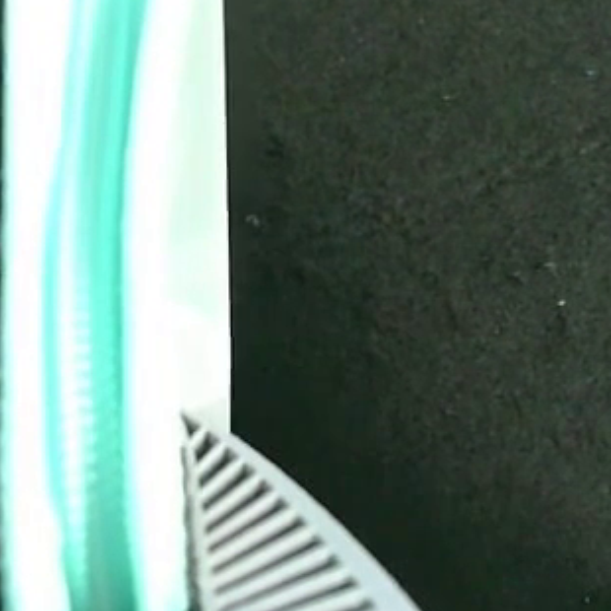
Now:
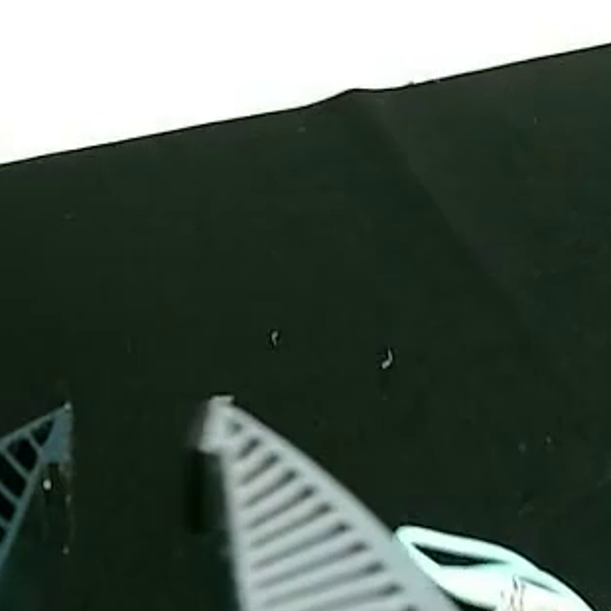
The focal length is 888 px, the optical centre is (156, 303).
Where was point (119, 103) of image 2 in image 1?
out of view
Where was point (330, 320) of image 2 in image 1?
out of view
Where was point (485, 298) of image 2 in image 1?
out of view
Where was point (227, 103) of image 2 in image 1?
out of view
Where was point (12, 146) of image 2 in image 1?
out of view
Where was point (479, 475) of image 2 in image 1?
[538, 106]
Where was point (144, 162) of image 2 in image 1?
out of view
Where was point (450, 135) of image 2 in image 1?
out of view
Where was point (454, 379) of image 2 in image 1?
out of view
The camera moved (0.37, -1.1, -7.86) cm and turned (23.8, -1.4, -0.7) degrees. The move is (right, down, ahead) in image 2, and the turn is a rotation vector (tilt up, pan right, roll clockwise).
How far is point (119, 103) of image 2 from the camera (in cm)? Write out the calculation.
Same point in image 1: out of view, so can't triangulate
Depth by eye ≈ 55.6 cm
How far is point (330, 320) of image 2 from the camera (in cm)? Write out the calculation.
Same point in image 1: out of view, so can't triangulate
Depth by eye ≈ 50.1 cm
